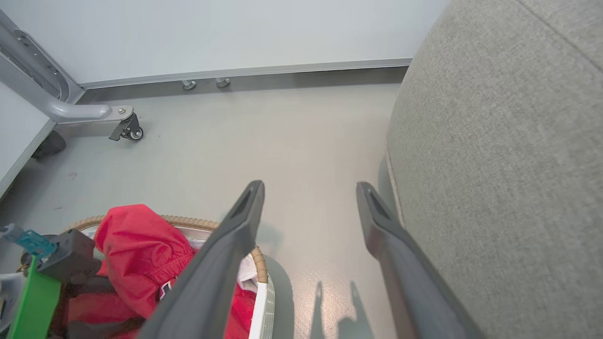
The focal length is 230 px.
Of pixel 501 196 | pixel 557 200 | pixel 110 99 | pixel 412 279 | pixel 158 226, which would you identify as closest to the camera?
pixel 412 279

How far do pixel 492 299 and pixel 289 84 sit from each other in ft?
1.947

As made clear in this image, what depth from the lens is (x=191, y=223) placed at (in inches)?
10.71

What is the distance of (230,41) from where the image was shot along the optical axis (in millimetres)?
499

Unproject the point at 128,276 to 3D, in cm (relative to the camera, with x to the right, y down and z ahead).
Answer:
(-17.5, 10.9, 22.8)

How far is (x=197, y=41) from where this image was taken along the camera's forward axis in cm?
50.1

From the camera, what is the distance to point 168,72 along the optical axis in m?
0.570

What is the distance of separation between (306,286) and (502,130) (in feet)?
1.048

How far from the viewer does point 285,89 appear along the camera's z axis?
612 millimetres

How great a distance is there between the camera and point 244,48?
510 millimetres

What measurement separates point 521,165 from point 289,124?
0.458m

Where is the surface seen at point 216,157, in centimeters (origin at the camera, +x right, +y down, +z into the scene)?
(-18.7, -2.4, 51.1)

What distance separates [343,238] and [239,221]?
0.331 metres

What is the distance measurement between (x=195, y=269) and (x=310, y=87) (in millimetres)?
591

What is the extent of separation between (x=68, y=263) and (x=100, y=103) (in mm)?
701

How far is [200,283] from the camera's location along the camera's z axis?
2.38 inches

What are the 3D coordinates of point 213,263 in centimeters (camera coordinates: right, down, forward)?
(-2.5, 2.8, 6.7)

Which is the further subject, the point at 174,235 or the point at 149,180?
the point at 149,180

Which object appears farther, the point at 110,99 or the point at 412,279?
the point at 110,99

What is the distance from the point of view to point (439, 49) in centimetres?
19.8

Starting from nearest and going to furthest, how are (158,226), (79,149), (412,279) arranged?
(412,279) → (158,226) → (79,149)

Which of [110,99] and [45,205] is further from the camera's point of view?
[110,99]

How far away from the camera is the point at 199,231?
27.9 cm
